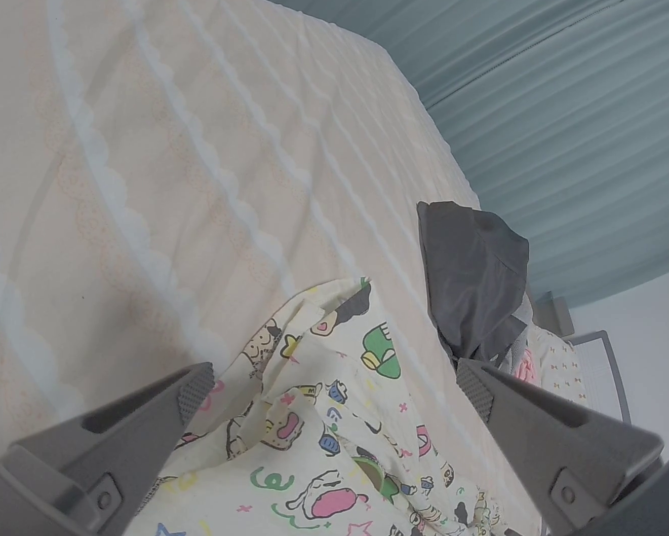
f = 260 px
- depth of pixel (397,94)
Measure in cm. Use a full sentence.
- Pixel (397,94) appears at a camera distance of 67.3 cm.
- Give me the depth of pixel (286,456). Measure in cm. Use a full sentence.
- The camera depth at pixel (286,456) is 11.2 cm.
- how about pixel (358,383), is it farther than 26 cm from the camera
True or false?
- False.
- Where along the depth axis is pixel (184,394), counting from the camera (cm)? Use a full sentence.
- Seen from the camera, pixel (184,394) lies at a depth of 7.9 cm.
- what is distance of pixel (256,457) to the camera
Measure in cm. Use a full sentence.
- The distance from the camera to pixel (256,457) is 10.4 cm.
